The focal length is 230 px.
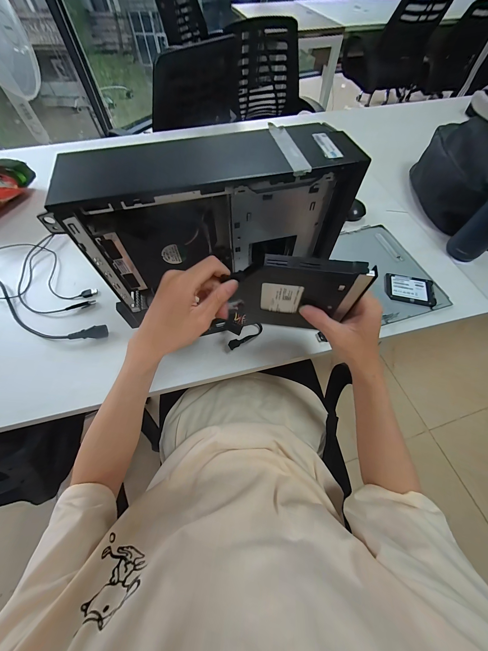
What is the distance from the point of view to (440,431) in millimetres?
1039

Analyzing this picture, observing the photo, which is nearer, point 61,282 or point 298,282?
point 298,282

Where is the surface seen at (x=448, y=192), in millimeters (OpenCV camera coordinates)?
(498, -323, 567)

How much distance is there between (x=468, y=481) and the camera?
0.940 metres

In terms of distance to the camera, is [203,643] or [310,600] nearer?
[203,643]

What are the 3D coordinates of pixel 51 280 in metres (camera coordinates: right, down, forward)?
(-0.443, -0.105, 0.536)

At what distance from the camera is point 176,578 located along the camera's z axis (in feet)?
0.762

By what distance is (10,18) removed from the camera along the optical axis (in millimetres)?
1071

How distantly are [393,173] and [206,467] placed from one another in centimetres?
94.1

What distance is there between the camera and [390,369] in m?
1.204

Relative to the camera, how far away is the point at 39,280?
0.542 meters

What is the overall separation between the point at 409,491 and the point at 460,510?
104.8cm

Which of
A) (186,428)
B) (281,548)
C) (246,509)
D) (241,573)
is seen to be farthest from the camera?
(186,428)

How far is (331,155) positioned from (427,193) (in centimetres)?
56.2

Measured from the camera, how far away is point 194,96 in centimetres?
95.4

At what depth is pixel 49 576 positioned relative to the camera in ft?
0.730

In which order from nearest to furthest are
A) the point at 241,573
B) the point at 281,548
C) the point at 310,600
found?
the point at 310,600 → the point at 241,573 → the point at 281,548

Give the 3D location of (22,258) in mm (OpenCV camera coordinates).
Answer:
(-528, -160, 555)

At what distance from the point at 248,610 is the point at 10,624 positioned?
20.4 centimetres

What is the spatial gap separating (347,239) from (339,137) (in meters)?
0.361

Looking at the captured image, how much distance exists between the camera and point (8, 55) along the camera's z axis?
1127 millimetres

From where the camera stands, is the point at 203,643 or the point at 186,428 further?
the point at 186,428

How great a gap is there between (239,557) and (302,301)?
0.959ft
